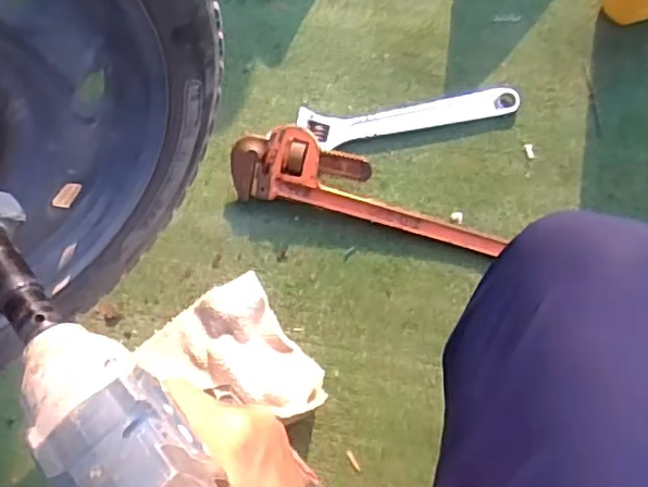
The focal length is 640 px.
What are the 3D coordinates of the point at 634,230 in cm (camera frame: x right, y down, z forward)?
(18.4, -0.7, 37.8)

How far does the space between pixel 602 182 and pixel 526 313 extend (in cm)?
40.5

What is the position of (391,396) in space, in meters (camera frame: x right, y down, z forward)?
(0.071, 0.160, 0.668)

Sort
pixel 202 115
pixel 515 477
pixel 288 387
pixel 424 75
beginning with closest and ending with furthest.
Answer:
pixel 515 477
pixel 202 115
pixel 288 387
pixel 424 75

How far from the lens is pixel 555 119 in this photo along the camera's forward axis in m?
0.739

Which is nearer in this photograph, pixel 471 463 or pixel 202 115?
pixel 471 463

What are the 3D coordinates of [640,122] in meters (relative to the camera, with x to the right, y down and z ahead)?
(0.366, -0.140, 0.738)

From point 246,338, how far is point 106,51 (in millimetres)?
335

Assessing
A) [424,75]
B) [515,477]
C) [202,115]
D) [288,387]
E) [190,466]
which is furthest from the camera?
[424,75]

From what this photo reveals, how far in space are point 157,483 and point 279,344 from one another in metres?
0.418

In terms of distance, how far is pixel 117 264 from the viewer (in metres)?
0.546

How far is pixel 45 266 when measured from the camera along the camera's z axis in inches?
20.23

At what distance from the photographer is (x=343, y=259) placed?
2.287 feet

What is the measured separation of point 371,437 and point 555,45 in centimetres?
49.9

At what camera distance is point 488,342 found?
0.396 metres

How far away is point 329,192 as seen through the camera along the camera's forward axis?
0.683 meters

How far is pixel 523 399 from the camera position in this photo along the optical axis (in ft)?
1.198

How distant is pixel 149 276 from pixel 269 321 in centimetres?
14.2

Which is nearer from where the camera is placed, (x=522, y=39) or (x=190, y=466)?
(x=190, y=466)

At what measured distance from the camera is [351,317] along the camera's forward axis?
687 mm

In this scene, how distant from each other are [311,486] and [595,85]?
0.564 m

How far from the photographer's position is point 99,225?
0.522m
